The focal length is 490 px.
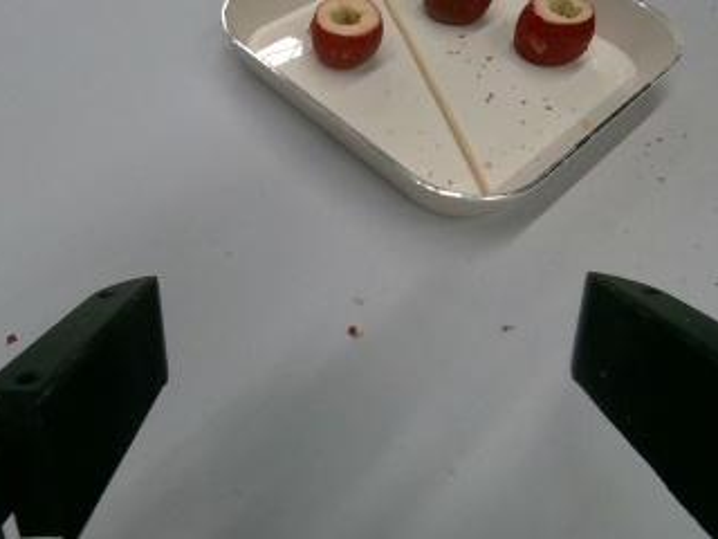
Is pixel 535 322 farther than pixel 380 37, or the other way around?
pixel 380 37

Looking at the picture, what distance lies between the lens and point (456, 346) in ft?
0.486

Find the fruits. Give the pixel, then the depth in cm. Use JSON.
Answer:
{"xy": [346, 30], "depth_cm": 19.0}

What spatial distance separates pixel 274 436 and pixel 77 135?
0.453 feet

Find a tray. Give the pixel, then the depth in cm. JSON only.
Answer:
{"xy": [438, 131], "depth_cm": 19.1}

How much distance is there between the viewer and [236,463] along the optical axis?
0.125 m

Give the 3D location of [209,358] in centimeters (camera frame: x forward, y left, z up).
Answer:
(13.9, 4.4, -2.6)

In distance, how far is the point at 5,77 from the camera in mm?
192

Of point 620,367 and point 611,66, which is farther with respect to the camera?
point 611,66

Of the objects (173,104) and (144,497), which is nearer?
(144,497)

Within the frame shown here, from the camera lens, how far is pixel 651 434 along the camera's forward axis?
8.1 centimetres

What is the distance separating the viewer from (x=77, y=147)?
17.6cm

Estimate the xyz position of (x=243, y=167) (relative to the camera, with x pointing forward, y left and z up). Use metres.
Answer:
(0.178, 0.043, 0.038)

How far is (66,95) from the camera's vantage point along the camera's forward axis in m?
0.189

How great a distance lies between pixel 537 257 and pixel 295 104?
107 millimetres

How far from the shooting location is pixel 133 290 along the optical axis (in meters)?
0.080

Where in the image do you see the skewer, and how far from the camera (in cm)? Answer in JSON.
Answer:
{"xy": [438, 95], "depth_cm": 20.2}

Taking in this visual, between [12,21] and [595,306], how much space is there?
0.868 feet

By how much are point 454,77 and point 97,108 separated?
0.147 m

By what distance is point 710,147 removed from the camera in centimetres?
20.4
